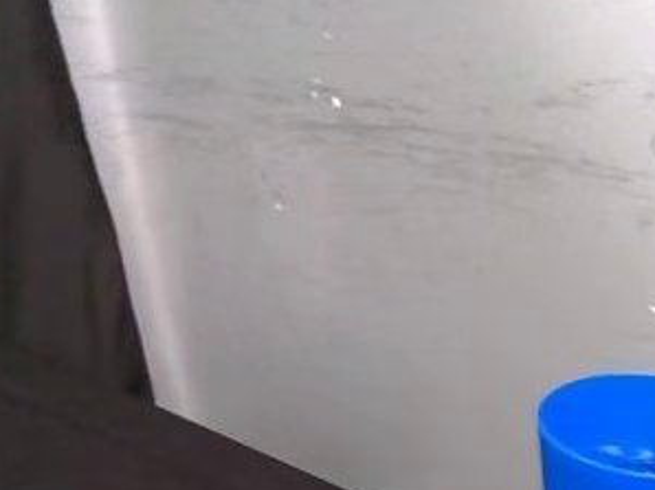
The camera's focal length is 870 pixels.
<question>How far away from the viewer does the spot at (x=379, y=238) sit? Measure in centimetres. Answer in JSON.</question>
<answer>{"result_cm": 84.5}</answer>
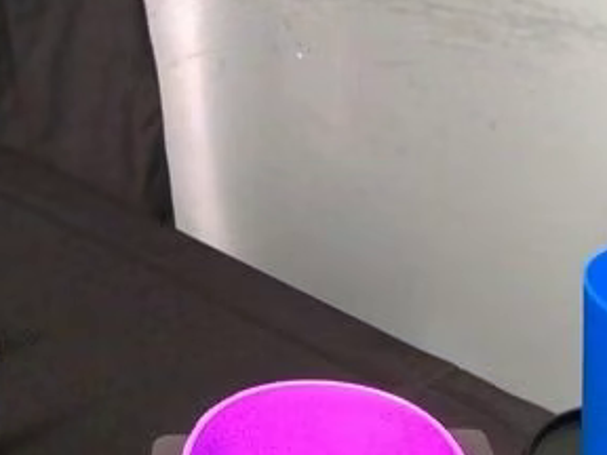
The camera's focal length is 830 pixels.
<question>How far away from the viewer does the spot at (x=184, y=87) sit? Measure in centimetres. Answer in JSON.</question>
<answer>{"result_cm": 109.8}</answer>
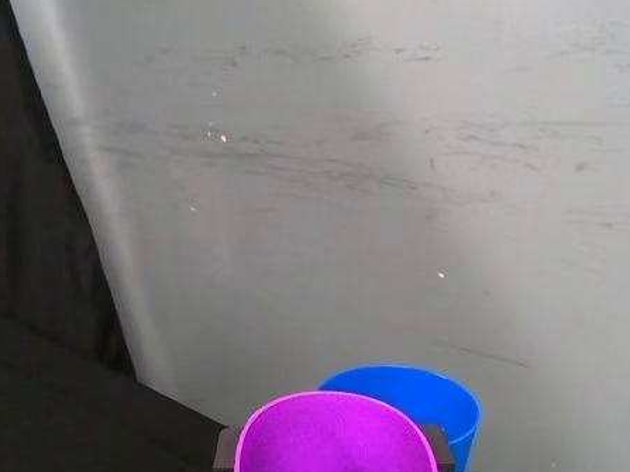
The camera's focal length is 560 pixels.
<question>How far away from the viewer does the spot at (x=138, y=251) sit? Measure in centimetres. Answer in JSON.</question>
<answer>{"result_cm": 98.3}</answer>
